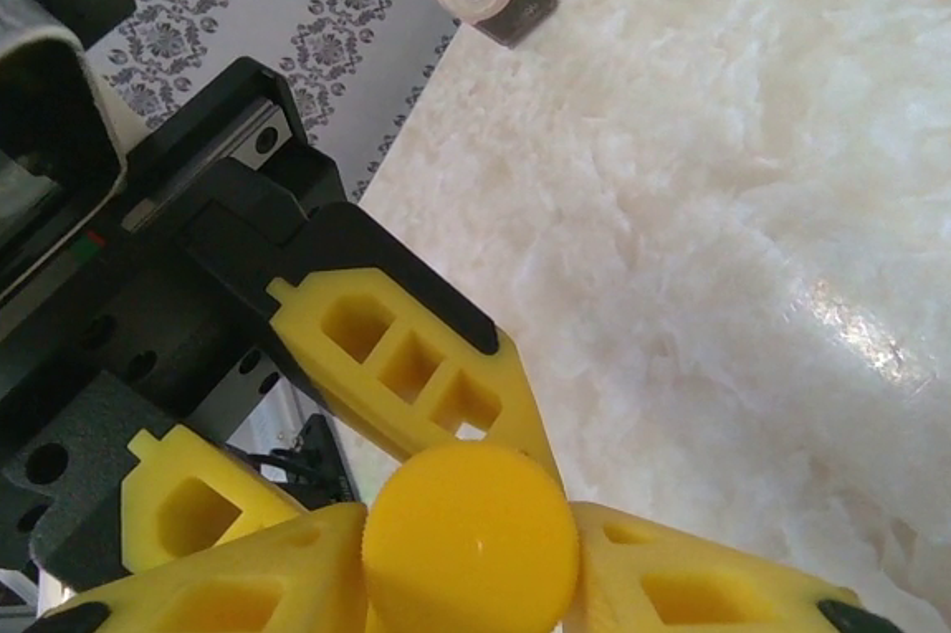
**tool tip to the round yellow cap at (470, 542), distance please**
2.1 cm

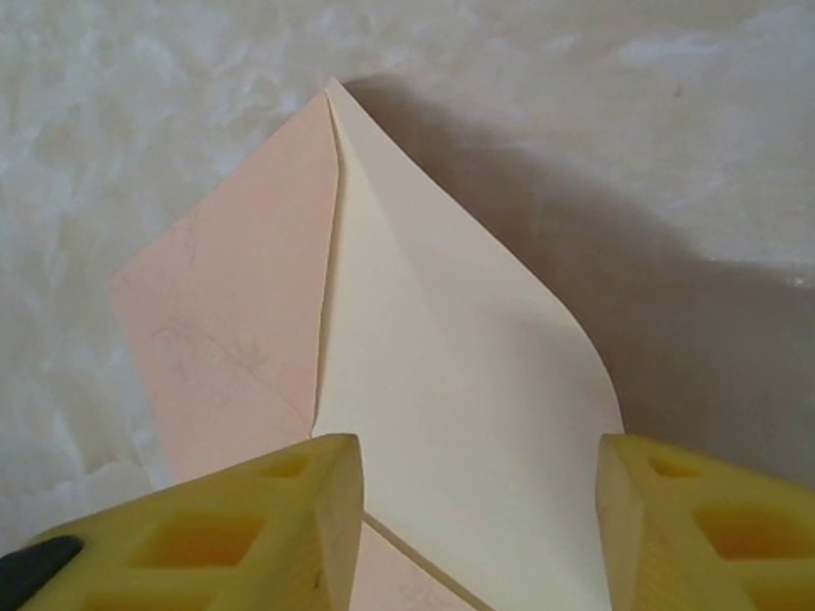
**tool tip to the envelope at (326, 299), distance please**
8.7 cm

